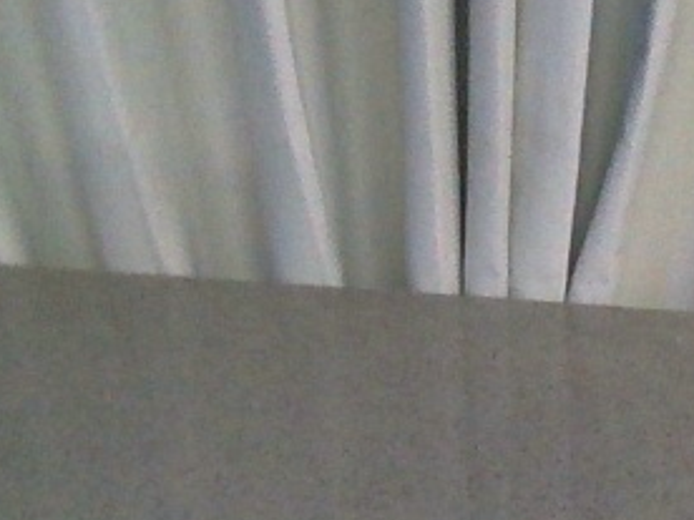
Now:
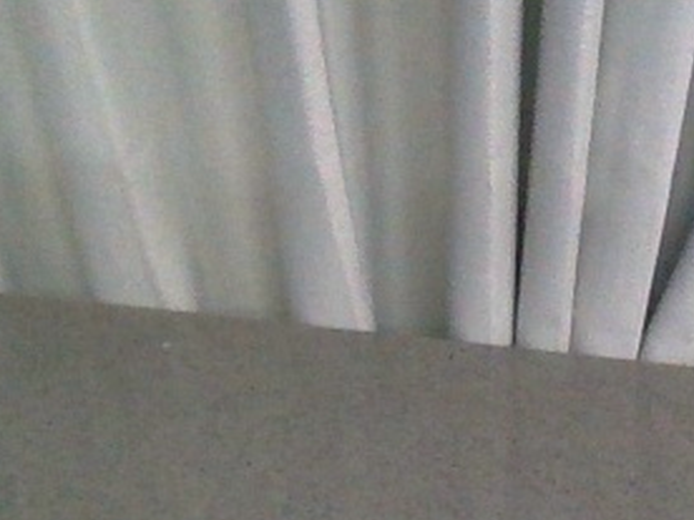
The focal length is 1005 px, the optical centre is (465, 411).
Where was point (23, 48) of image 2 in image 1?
[44, 51]
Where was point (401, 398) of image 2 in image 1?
[363, 335]
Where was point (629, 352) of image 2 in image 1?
[557, 296]
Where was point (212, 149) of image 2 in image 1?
[203, 132]
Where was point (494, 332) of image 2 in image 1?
[443, 283]
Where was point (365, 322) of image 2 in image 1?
[335, 279]
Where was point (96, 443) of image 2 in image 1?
[106, 372]
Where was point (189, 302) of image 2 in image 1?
[186, 268]
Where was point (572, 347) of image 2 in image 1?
[509, 294]
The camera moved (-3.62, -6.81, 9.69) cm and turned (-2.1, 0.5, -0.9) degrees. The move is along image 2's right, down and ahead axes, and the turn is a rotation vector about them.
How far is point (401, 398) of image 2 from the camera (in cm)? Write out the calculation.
Match in image 1: (363, 335)
Lens distortion: small
Corrected for the turn = (363, 335) rotated by (2.1, -0.5, 0.9) degrees = (355, 296)
Parallax in y = 296 - 398 = -102 px
Pixels from centre = 296 - 411 = -115 px
Depth = (focal length * move down - pixels from centre * move ahead) / parallax = (1005 * (-6.81) - (-115) * 9.69) / (-102) = (-6844.05 - (-1114.35)) / (-102) = -5729.7 / (-102) = 56.2 cm
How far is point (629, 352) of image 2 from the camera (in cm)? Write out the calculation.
Match in image 1: (557, 296)
Lens distortion: small
Corrected for the turn = (557, 296) rotated by (2.1, -0.5, 0.9) degrees = (551, 260)
Parallax in y = 260 - 352 = -92 px
Pixels from centre = 260 - 411 = -151 px
Depth = (focal length * move down - pixels from centre * move ahead) / parallax = (1005 * (-6.81) - (-151) * 9.69) / (-92) = (-6844.05 - (-1463.19)) / (-92) = -5380.86 / (-92) = 58.5 cm
